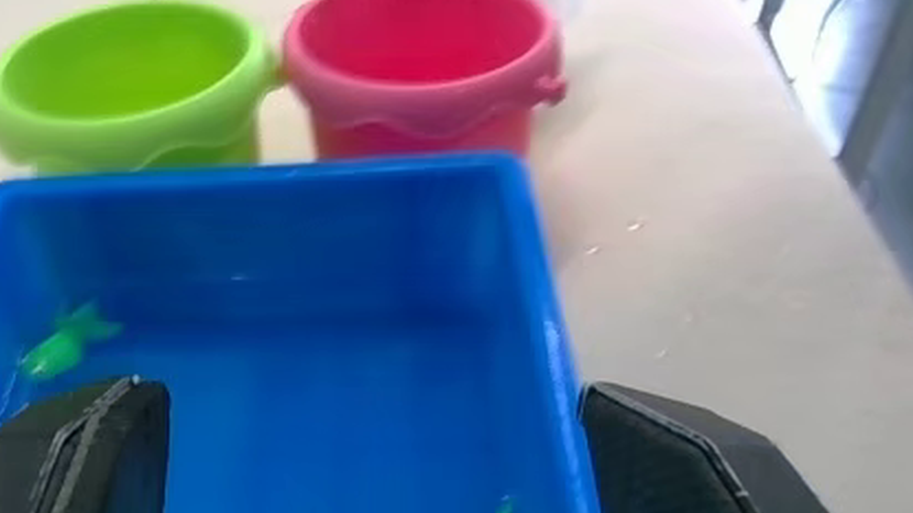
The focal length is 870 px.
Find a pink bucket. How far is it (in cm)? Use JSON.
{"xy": [377, 49], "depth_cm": 39.5}
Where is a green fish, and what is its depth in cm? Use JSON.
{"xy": [58, 355], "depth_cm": 32.7}
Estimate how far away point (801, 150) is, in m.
0.44
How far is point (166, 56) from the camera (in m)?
0.39
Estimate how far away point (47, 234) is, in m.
0.32
